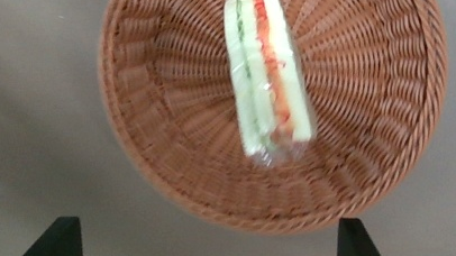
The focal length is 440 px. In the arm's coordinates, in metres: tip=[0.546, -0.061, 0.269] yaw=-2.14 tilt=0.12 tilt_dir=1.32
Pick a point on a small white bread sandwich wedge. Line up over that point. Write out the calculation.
Small white bread sandwich wedge: at (267, 73)
Spot straight below the gripper: (251, 115)
Error right in the picture ≈ 0.010 m
Error up in the picture ≈ 0.027 m
Picture right, in the arm's axes = (cos(yaw), sin(yaw)) = (cos(-2.14), sin(-2.14)) = (-0.539, -0.842)
Picture up, in the arm's axes = (-sin(yaw), cos(yaw)) = (0.842, -0.539)
Move = error right * picture right + error up * picture up = 0.010 * (-0.539, -0.842) + 0.027 * (0.842, -0.539) = (0.017, -0.023) m
Goal = tip + move = (0.546, -0.061) + (0.017, -0.023) = (0.563, -0.084) m
Distance to move = sqrt(0.017^2 + (-0.023)^2) = 0.029 m
Lined up to begin with (within 0.02 m)? 0.029 >= 0.02, so no
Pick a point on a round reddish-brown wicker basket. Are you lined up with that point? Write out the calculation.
Round reddish-brown wicker basket: at (377, 146)
Spot straight below the gripper: (251, 115)
Error right in the picture ≈ 0.105 m
Error up in the picture ≈ -0.051 m
Picture right, in the arm's axes = (cos(yaw), sin(yaw)) = (cos(-2.14), sin(-2.14)) = (-0.539, -0.842)
Picture up, in the arm's axes = (-sin(yaw), cos(yaw)) = (0.842, -0.539)
Move = error right * picture right + error up * picture up = 0.105 * (-0.539, -0.842) + (-0.051) * (0.842, -0.539) = (-0.100, -0.061) m
Goal = tip + move = (0.546, -0.061) + (-0.100, -0.061) = (0.446, -0.122) m
Distance to move = sqrt((-0.100)^2 + (-0.061)^2) = 0.117 m
Lined up (within 0.02 m)? 0.117 >= 0.02, so no
